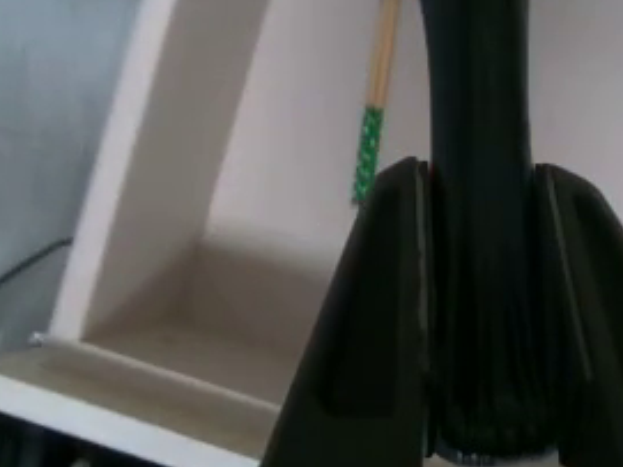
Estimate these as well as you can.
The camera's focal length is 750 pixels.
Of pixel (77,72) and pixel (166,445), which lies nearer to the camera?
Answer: pixel (166,445)
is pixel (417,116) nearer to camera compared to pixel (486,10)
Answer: no
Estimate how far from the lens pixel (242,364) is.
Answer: 497 mm
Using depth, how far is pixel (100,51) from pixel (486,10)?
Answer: 972 mm
